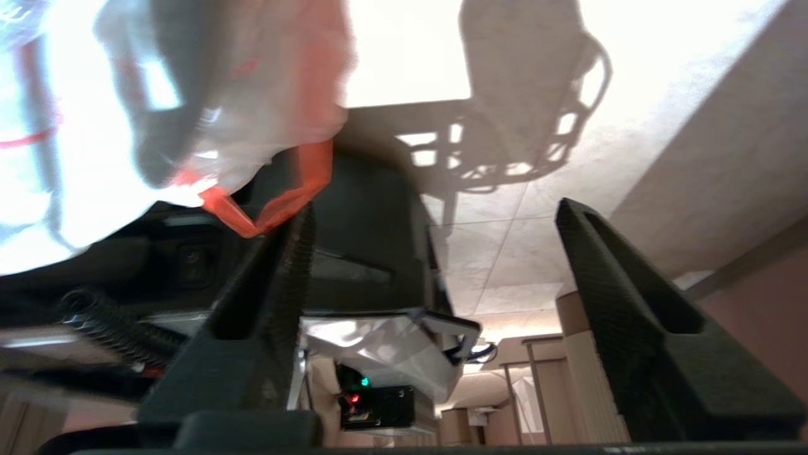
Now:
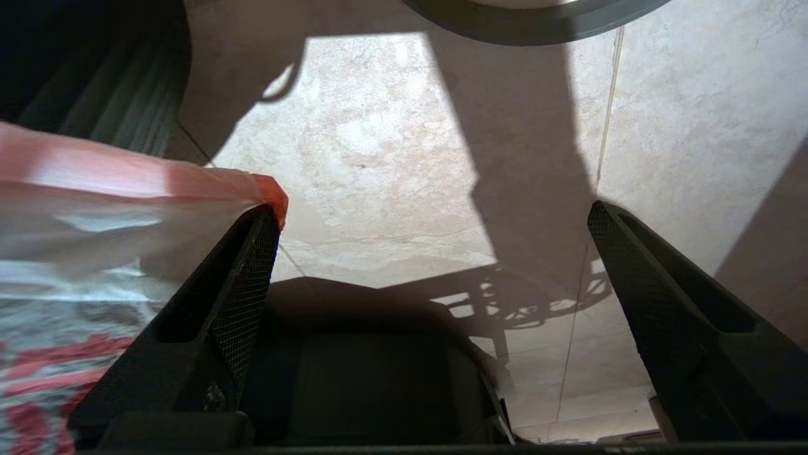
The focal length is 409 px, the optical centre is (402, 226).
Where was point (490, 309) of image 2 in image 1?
[451, 161]
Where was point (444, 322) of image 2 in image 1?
[403, 167]
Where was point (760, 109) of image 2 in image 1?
out of view
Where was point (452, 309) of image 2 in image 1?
[415, 154]
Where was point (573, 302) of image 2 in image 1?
[529, 168]
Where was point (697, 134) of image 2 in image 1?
out of view
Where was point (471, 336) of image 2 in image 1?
[424, 194]
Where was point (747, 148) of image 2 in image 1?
[737, 1]
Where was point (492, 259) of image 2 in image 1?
[470, 92]
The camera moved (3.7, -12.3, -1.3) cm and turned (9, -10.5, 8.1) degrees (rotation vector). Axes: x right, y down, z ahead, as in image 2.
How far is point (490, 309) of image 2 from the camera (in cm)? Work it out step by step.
Match in image 1: (451, 161)
Lens distortion: small
Corrected for the turn = (451, 161) rotated by (-9, 10.5, -8.1) degrees = (523, 213)
Disparity in y = 213 - 309 = -96 px
Pixels from centre = 213 - 226 = -13 px
Depth = (focal length * move down - pixels from centre * move ahead) / disparity = (409 * (-12.3) - (-13) * (-1.3)) / (-96) = (-5030.7 - 16.9) / (-96) = -5047.6 / (-96) = 52.6 cm
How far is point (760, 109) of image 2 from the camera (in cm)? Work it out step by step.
Match in image 1: out of view, so can't triangulate
Depth by eye ≈ 31.1 cm
